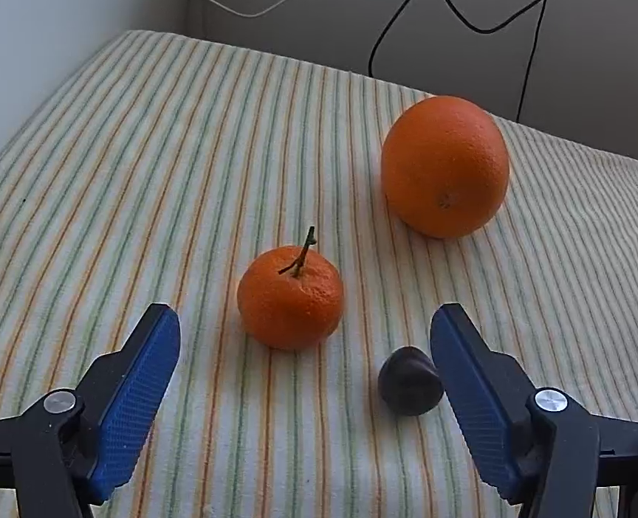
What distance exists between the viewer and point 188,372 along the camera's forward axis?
0.489 feet

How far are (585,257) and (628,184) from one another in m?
0.139

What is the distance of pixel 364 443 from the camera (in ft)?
0.483

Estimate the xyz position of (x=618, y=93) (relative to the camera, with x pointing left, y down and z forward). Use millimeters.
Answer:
(-407, -206, 485)

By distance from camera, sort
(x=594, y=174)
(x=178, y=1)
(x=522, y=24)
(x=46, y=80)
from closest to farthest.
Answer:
(x=46, y=80), (x=594, y=174), (x=178, y=1), (x=522, y=24)

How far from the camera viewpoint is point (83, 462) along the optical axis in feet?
0.228

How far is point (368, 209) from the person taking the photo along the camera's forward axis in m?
0.223

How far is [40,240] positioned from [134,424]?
11.3 centimetres

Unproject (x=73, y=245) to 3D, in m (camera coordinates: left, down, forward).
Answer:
(0.100, -0.003, 0.167)

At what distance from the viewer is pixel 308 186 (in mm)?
222

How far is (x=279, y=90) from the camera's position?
271 mm

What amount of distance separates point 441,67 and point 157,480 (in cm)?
49.8

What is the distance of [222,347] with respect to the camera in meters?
0.159

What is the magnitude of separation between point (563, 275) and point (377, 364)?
0.127m

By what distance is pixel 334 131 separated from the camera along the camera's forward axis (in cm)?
25.5

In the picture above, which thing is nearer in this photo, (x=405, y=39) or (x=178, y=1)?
(x=178, y=1)

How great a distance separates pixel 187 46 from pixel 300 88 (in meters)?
0.087

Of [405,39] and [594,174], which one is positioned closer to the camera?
[594,174]

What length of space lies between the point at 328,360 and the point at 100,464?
105 mm

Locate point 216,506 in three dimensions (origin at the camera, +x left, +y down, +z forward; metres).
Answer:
(0.030, 0.077, 0.123)

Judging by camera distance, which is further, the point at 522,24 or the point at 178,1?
the point at 522,24

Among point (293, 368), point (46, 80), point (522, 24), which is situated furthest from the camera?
point (522, 24)

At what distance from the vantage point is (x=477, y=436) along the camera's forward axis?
0.281ft
